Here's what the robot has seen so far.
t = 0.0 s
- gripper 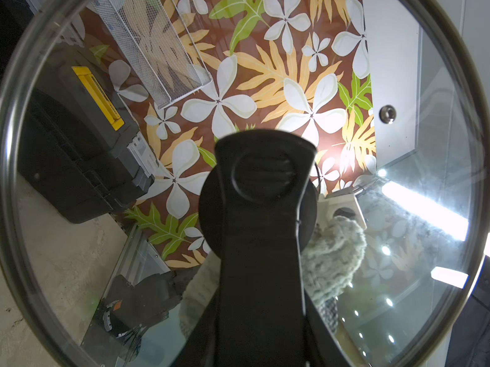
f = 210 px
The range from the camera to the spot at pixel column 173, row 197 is 28.5 inches.
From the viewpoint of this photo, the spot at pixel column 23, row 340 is 13.3 inches away.
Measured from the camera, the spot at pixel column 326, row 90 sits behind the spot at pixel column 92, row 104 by 10.0 inches.
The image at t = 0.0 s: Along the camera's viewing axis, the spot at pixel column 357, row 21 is 24.6 inches out.
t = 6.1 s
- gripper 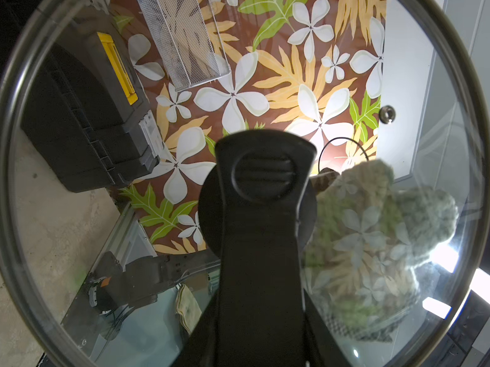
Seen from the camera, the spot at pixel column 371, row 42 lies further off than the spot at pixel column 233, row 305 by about 22.2 inches.
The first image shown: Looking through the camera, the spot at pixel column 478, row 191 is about 4.9 inches away.
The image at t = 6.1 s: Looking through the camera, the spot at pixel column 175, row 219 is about 30.3 inches away.
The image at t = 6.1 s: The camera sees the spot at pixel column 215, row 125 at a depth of 25.9 inches.
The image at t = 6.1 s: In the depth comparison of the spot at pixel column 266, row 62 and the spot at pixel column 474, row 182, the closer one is the spot at pixel column 474, row 182.
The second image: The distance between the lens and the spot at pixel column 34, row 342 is 13.4 inches.
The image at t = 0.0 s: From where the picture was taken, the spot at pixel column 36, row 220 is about 17.0 inches away.
